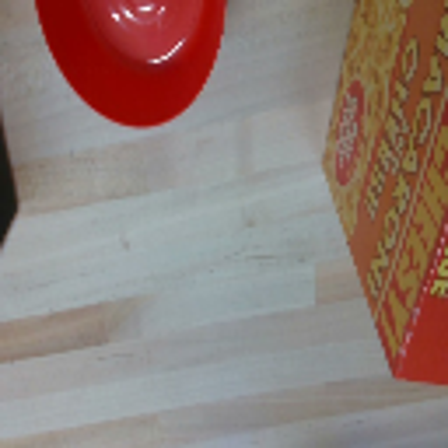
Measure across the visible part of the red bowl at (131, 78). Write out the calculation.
Actual size ≈ 9.1 cm
Edges: (61, 63), (211, 63)
Size in pixels = 211 − 61 = 150 px
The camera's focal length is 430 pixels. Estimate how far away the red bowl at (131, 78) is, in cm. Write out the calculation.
Depth = focal length × actual size ÷ size in pixels = 430 × 9.1 ÷ 150 = 26.1 cm
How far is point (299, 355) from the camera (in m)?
0.412
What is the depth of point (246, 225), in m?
0.358
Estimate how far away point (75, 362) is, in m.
0.400
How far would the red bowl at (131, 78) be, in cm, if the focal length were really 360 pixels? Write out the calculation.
Depth = focal length × actual size ÷ size in pixels = 360 × 9.1 ÷ 150 = 21.8 cm
